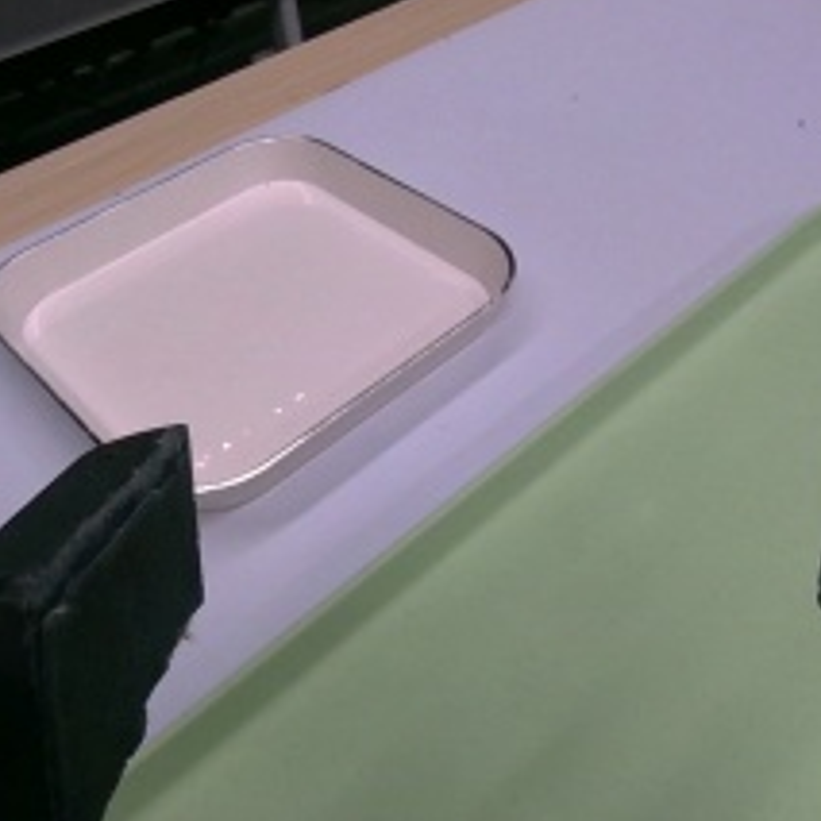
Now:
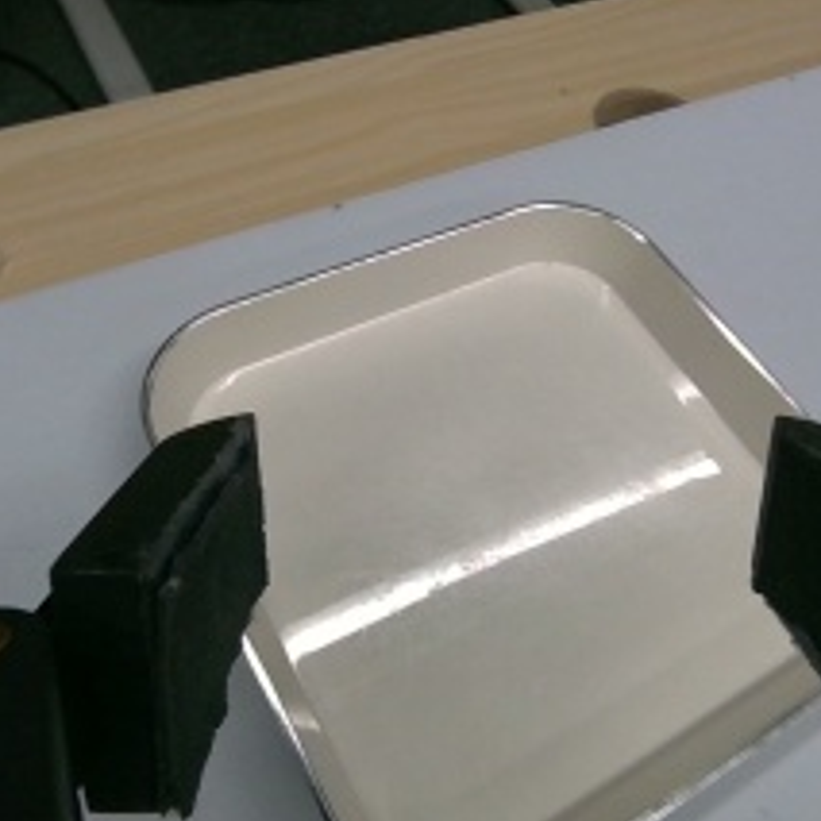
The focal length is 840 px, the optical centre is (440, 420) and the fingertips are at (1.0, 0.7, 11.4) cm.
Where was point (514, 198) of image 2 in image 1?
[235, 142]
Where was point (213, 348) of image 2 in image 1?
[28, 284]
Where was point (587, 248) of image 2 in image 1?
[294, 165]
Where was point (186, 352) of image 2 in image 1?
[7, 286]
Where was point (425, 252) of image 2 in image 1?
[170, 188]
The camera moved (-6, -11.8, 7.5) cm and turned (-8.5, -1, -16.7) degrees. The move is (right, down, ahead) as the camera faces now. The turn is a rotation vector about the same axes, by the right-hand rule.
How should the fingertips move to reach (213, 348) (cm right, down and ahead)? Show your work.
Same point in image 1: (28, 284)
Lens distortion: small
Without the rotation = (28, 284) rotated by (8.5, 1, 16.7) degrees = (104, 38)
Shift in y = 38 - 348 = -310 px
Pixels from centre = 38 - 420 = -382 px
Depth = (focal length * move down - pixels from centre * move ahead) / shift = (840 * (-11.8) - (-382) * 7.5) / (-310) = (-9912 - (-2865)) / (-310) = -7047 / (-310) = 22.7 cm
Right of the camera = (x - centre x) * depth / focal length = (213 - 440) * 22.7 / 840 = -6.1 cm
Down from the camera = (y - centre y) * depth / focal length = (348 - 420) * 22.7 / 840 = -1.9 cm
From the fingertips = (right, down, depth) - fingertips = (-6.1, -1.9, 22.7) - (1.0, 0.7, 11.4) = (-7.1, -2.6, 11.3) cm
Would the fingertips close on that exact spot? no
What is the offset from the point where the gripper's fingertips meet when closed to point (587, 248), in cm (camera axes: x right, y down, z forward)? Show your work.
Same point in image 1: (294, 165)
Lens distortion: small
Without the rotation = (294, 165) rotated by (8.5, 1, 16.7) degrees = (403, -8)
Shift in y = -8 - 248 = -256 px
Pixels from centre = -8 - 420 = -428 px
Depth = (focal length * move down - pixels from centre * move ahead) / shift = (840 * (-11.8) - (-428) * 7.5) / (-256) = (-9912 - (-3210)) / (-256) = -6702 / (-256) = 26.2 cm
Right of the camera = (x - centre x) * depth / focal length = (587 - 440) * 26.2 / 840 = 4.6 cm
Down from the camera = (y - centre y) * depth / focal length = (248 - 420) * 26.2 / 840 = -5.4 cm
From the fingertips = (right, down, depth) - fingertips = (4.6, -5.4, 26.2) - (1.0, 0.7, 11.4) = (3.6, -6.1, 14.8) cm
Would the fingertips close on that exact spot? no
